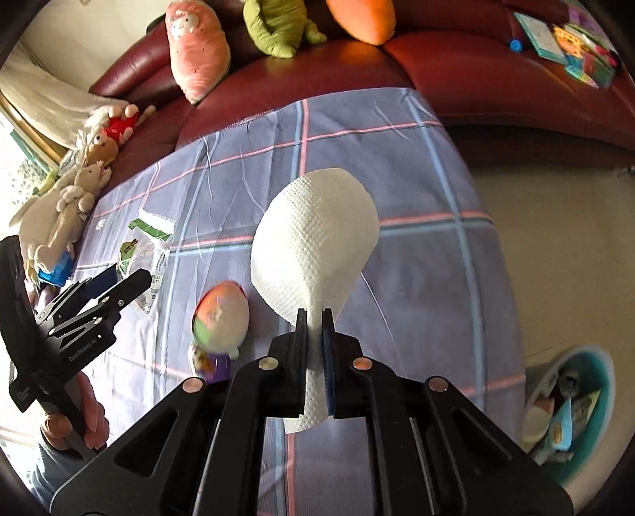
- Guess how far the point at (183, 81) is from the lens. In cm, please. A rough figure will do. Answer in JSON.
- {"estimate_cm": 69}
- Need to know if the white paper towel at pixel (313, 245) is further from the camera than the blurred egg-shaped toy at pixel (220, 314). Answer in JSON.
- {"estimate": false}
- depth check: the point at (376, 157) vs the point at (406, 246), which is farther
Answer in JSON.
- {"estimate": "point at (376, 157)"}
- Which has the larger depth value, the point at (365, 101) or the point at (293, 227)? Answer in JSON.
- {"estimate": "point at (365, 101)"}
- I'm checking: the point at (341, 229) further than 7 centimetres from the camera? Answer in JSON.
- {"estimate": true}
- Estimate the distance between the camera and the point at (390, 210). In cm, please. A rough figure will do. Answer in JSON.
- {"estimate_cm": 23}
